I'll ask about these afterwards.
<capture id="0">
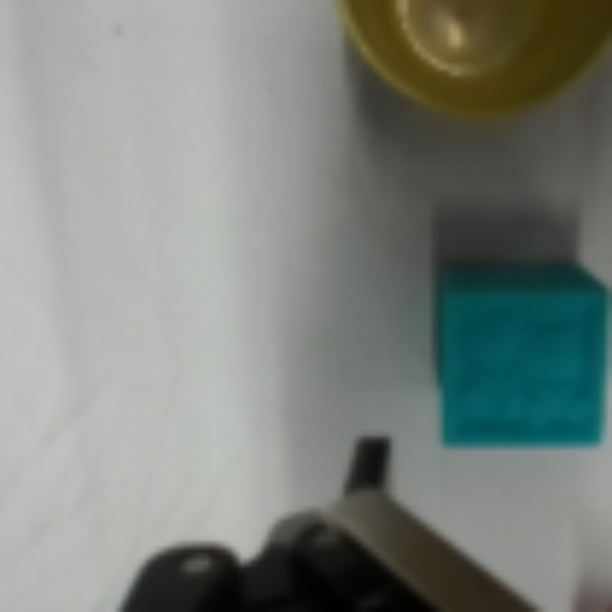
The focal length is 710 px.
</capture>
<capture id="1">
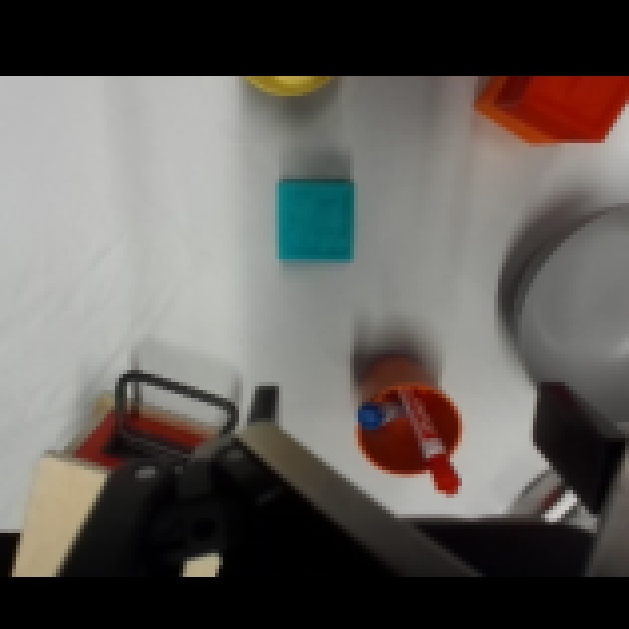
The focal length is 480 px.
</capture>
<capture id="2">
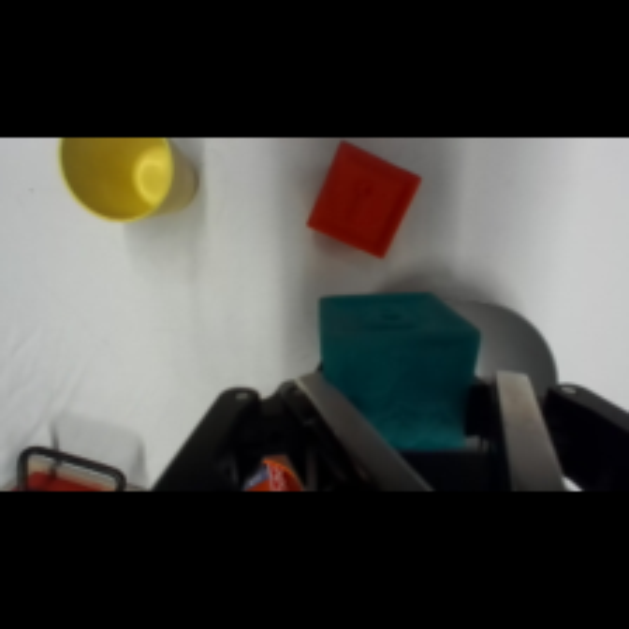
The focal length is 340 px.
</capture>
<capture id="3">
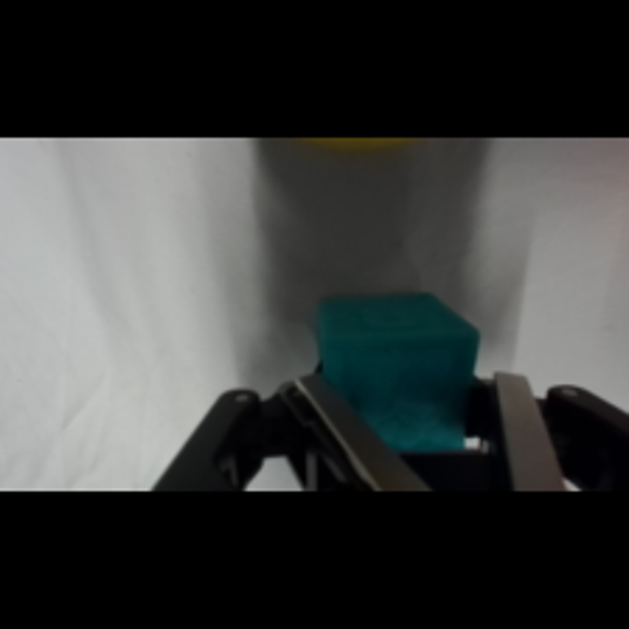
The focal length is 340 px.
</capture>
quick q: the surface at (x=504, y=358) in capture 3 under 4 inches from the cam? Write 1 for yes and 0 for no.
0

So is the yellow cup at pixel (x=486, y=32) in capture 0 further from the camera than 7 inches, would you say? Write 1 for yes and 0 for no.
1

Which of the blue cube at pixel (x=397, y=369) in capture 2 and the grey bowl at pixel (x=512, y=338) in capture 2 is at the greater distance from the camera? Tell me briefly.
The grey bowl lies farther out.

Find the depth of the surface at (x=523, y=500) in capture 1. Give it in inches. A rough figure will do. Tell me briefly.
The surface at (x=523, y=500) in capture 1 sits about 18 inches away.

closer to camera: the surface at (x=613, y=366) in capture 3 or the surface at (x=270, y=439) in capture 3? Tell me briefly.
the surface at (x=270, y=439) in capture 3

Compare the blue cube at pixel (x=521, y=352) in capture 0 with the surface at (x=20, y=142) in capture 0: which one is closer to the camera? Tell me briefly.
the blue cube at pixel (x=521, y=352) in capture 0

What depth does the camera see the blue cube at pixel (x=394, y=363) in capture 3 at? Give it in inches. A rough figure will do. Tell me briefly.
Roughly 5 inches from the viewpoint.

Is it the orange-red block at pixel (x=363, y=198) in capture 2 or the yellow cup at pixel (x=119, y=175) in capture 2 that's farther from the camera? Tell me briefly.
The yellow cup is the farther one.

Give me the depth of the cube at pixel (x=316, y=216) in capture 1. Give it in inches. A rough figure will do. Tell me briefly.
Estimated at 14 inches.

